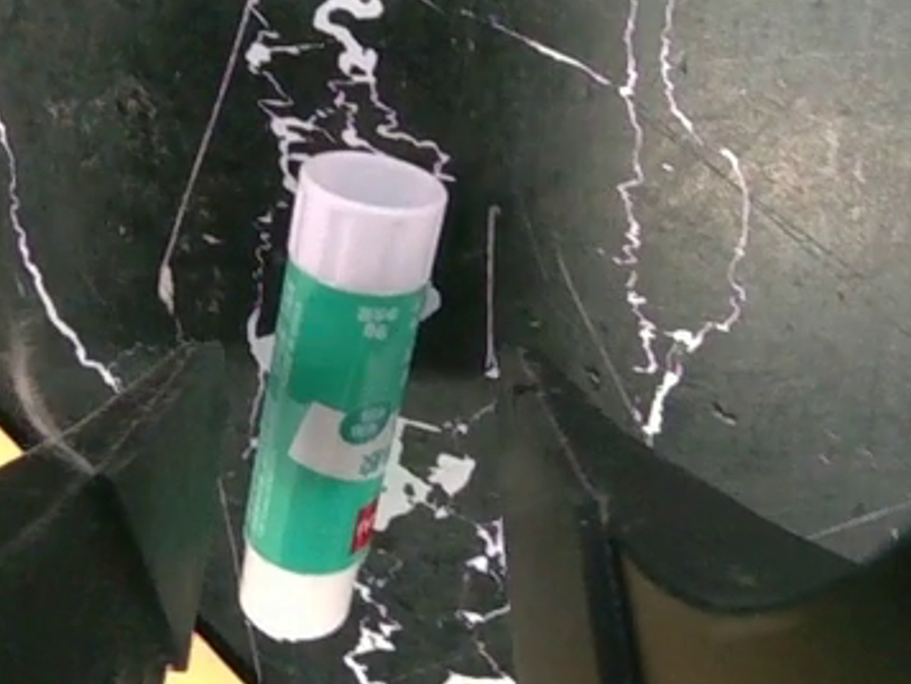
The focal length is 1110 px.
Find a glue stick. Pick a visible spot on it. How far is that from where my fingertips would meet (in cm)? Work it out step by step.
Where the fingertips would meet: pixel (351, 372), depth ≈ 14.9 cm
Glue stick: pixel (366, 218), depth ≈ 14.0 cm
Forward = object depth − fingertip depth = 14.0 − 14.9 = -0.9 cm
Right of the fingertips ≈ 0.2 cm
Down from the fingertips ≈ -2.0 cm
Straight-line distance = √(forward² + right² + down²) = √((-0.9)² + 0.2² + (-2.0)²) = 2.2 cm
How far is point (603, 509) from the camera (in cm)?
8.8
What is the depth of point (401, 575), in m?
0.19
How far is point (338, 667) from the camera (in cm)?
19.5
